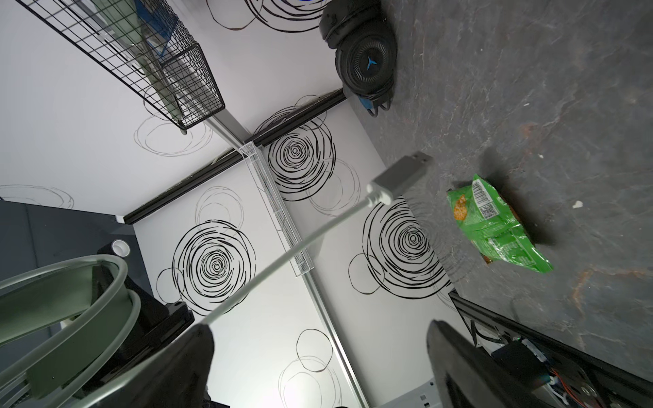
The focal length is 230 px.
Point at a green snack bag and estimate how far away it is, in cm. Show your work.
Location: (484, 216)
Edge pixels: (476, 247), (516, 219)
Size in pixels = sqrt((516 - 476)^2 + (247 - 219)^2) = 49 px
Actual size ≈ 6.3 cm
Distance from the camera = focal length * actual size / size in pixels = 230 * 6.3 / 49 = 29.6 cm
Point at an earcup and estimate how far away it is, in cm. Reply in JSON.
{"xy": [366, 53], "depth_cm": 36.3}
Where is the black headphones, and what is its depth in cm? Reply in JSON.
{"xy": [354, 29], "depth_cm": 35.5}
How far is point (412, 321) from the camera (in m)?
0.714
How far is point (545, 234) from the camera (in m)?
0.274
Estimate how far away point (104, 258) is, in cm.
23.0
